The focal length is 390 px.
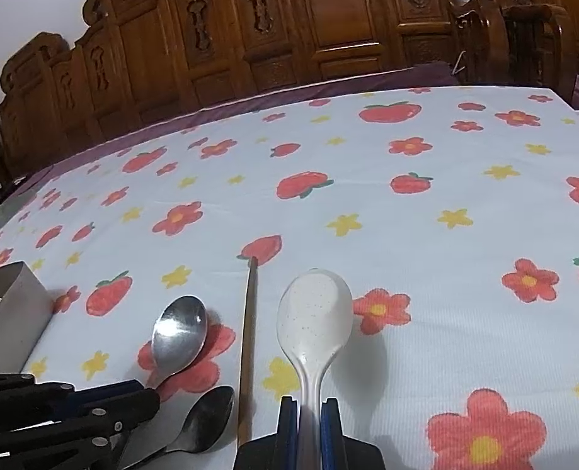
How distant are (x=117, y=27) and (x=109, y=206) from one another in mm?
1200

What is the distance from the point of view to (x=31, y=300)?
292 mm

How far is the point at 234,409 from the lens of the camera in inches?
7.28

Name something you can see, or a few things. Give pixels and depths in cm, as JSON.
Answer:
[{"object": "white spoon", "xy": [315, 313], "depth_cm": 14.6}]

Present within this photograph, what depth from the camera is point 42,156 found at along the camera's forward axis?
63.94 inches

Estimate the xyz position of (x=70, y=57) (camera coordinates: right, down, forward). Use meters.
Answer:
(-0.939, -0.825, 1.373)

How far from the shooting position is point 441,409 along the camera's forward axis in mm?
154

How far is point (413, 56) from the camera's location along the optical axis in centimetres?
104.0

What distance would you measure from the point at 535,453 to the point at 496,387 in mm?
39

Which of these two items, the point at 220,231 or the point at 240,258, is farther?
the point at 220,231

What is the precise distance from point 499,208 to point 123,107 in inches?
58.52

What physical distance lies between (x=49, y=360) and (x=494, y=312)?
0.326 m

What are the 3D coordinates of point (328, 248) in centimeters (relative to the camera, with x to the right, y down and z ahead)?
(2.7, 0.9, 27.3)

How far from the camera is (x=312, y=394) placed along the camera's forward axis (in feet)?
0.390

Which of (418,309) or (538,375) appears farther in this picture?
(418,309)

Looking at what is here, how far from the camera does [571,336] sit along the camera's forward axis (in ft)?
0.526

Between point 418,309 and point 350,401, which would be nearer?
point 350,401

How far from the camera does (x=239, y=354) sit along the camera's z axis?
0.707 feet
